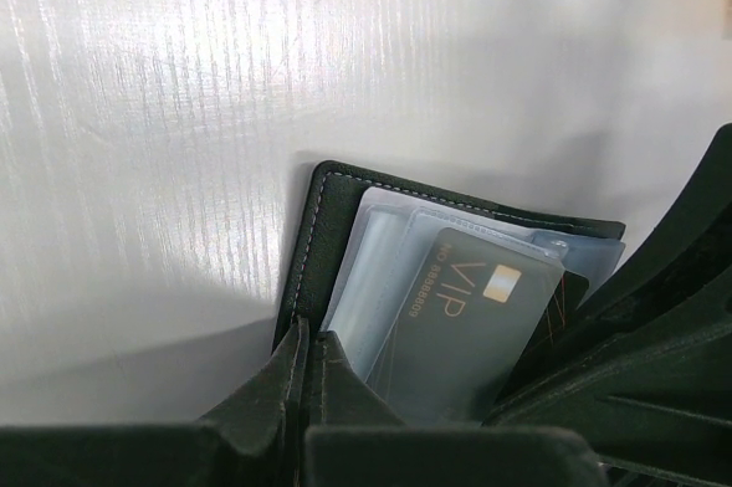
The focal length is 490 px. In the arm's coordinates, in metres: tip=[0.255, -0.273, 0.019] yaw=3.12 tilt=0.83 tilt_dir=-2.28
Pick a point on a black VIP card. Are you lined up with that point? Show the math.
Black VIP card: pixel (477, 300)
Spot straight below the gripper: (306, 335)
Error right in the picture ≈ 0.036 m
Error up in the picture ≈ 0.015 m
Picture right, in the arm's axes = (cos(yaw), sin(yaw)) = (cos(3.12), sin(3.12)) = (-1.000, 0.022)
Picture up, in the arm's axes = (-sin(yaw), cos(yaw)) = (-0.022, -1.000)
Move = error right · picture right + error up · picture up = 0.036 · (-1.000, 0.022) + 0.015 · (-0.022, -1.000) = (-0.036, -0.014) m
New position = tip + move = (0.255, -0.273) + (-0.036, -0.014) = (0.219, -0.287) m
Length of the move = √((-0.036)² + (-0.014)²) = 0.039 m
Lined up (within 0.02 m)? 0.039 ≥ 0.02, so no
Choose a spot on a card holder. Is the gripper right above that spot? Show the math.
Card holder: pixel (339, 184)
Spot straight below the gripper: (306, 335)
Error right in the picture ≈ 0.007 m
Error up in the picture ≈ 0.047 m
Picture right, in the arm's axes = (cos(yaw), sin(yaw)) = (cos(3.12), sin(3.12)) = (-1.000, 0.022)
Picture up, in the arm's axes = (-sin(yaw), cos(yaw)) = (-0.022, -1.000)
Move = error right · picture right + error up · picture up = 0.007 · (-1.000, 0.022) + 0.047 · (-0.022, -1.000) = (-0.008, -0.047) m
New position = tip + move = (0.255, -0.273) + (-0.008, -0.047) = (0.247, -0.320) m
Length of the move = √((-0.008)² + (-0.047)²) = 0.048 m
Lined up (within 0.02 m)? 0.048 ≥ 0.02, so no
